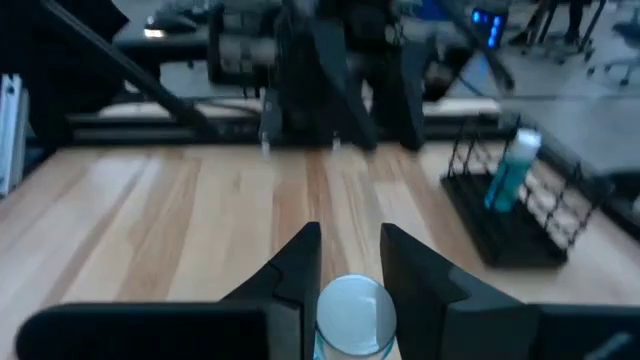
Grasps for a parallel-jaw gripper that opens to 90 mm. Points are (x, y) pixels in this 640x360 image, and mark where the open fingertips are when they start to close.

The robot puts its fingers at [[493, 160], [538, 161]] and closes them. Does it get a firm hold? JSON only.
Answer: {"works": true}

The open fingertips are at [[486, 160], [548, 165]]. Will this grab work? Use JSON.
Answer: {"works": true}

